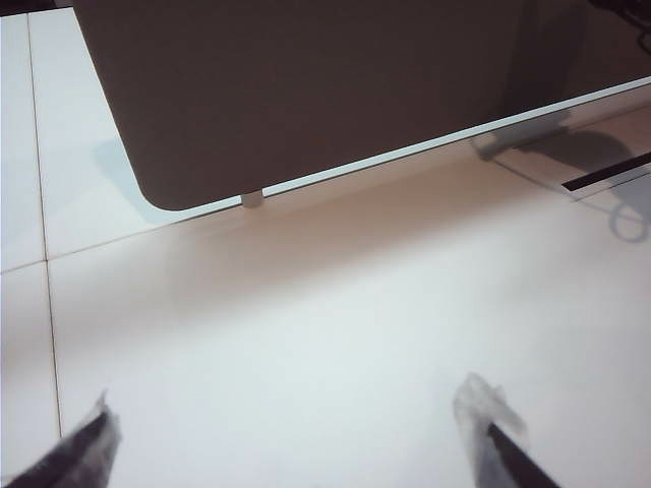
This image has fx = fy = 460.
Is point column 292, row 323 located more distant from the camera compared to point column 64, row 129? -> No
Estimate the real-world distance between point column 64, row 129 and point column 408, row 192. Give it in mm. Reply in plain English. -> Straight-line distance, point column 64, row 129 to point column 408, row 192: 447 mm.
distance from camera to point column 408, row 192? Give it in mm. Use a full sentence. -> Looking through the camera, point column 408, row 192 is about 507 mm away.
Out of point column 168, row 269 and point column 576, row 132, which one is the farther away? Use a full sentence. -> Of point column 168, row 269 and point column 576, row 132, the one farther from the camera is point column 576, row 132.
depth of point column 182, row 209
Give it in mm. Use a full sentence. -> From the lens, point column 182, row 209 is about 448 mm away.
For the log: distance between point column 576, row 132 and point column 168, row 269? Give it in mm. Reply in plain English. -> Straight-line distance, point column 576, row 132 to point column 168, row 269: 516 mm.
